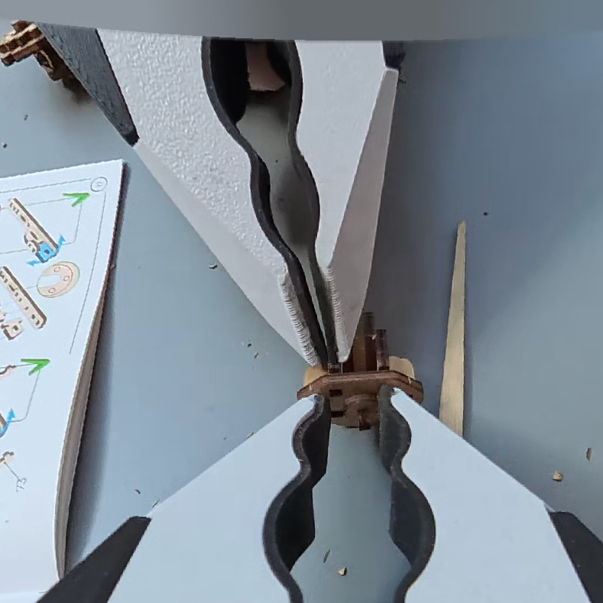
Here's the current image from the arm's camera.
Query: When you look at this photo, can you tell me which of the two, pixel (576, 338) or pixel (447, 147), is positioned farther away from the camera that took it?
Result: pixel (447, 147)
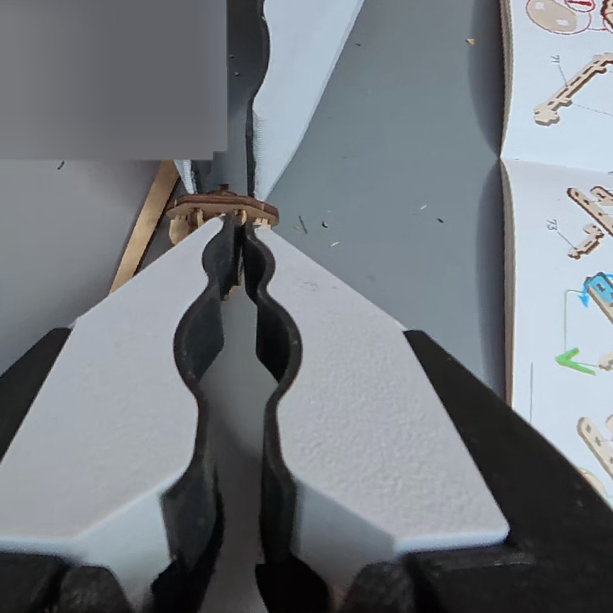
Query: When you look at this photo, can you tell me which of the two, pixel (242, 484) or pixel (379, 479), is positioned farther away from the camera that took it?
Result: pixel (242, 484)
